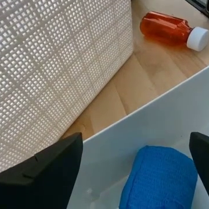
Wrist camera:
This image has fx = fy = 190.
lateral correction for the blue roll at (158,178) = Right.
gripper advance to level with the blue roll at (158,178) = 0.5 in.
